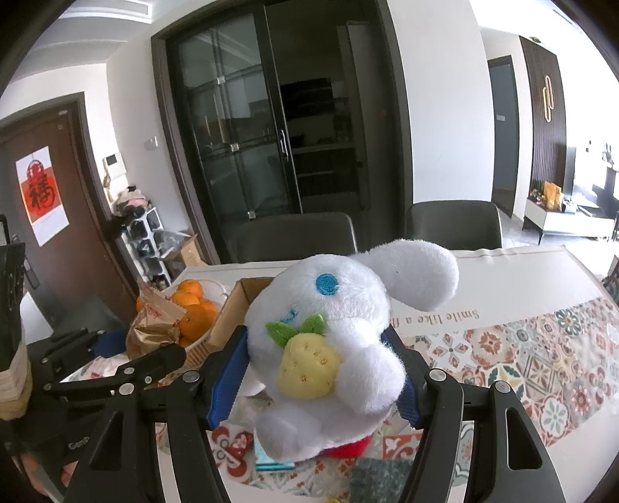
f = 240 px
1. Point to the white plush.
[341, 340]
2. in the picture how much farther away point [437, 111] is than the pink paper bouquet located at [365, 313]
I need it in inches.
I can't tell, because I don't see any pink paper bouquet.
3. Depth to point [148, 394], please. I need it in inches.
2.5 inches, roughly.
